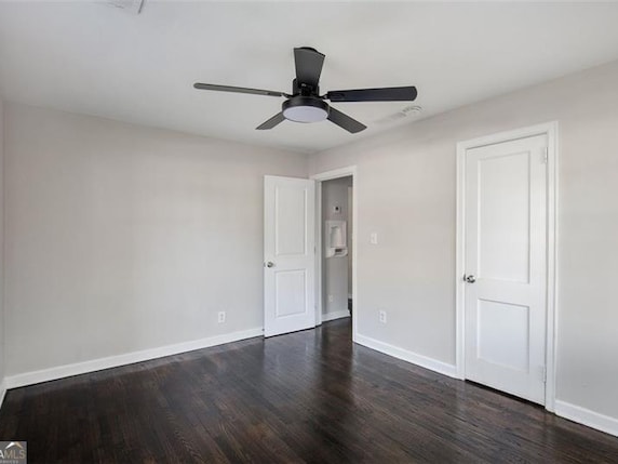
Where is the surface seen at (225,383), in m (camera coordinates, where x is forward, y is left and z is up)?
(3.02, 0.74, -1.33)

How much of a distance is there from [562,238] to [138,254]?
3742mm

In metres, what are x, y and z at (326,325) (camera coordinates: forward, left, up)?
(4.93, -0.25, -1.33)

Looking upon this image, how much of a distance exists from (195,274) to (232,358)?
1030 millimetres

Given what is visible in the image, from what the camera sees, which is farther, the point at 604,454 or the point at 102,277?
the point at 102,277

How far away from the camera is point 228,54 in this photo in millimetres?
2160

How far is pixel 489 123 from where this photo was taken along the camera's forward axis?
2.90 metres

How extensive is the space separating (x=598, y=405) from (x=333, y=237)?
11.4 ft

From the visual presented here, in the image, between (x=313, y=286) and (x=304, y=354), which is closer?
(x=304, y=354)

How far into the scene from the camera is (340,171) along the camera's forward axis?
4357mm

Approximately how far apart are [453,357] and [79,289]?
11.6 feet

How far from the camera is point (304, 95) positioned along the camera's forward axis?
2.00 m

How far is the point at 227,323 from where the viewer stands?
4144mm

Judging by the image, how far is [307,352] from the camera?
3803mm

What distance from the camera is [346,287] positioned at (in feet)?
17.8

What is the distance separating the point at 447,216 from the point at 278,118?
6.05ft

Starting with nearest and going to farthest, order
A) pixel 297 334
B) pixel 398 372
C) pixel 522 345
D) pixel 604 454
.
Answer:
pixel 604 454, pixel 522 345, pixel 398 372, pixel 297 334

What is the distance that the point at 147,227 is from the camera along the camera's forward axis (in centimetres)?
359

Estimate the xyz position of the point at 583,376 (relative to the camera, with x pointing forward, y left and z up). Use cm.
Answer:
(239, -189, -100)

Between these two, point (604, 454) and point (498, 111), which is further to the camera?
point (498, 111)

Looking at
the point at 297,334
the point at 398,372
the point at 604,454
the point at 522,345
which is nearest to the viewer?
the point at 604,454

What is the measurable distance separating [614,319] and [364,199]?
95.0 inches

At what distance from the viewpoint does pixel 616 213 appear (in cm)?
226
